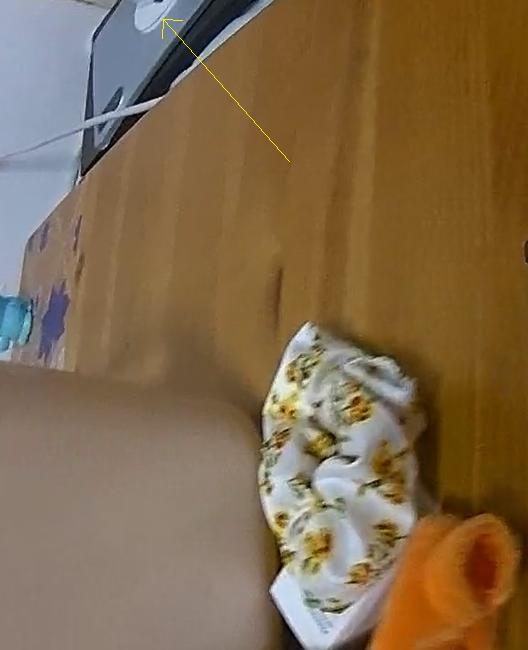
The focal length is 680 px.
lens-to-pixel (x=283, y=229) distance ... 260 mm.
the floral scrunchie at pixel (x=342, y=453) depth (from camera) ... 158 mm.
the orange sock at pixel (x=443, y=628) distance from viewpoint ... 133 mm.
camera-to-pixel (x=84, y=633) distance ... 166 mm.
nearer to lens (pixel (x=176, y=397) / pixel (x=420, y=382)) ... Pixel (x=420, y=382).
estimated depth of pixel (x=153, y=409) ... 212 mm.
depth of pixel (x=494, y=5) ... 188 mm.
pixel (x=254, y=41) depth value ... 316 mm.
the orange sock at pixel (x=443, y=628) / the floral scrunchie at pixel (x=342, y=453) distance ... 47 mm.
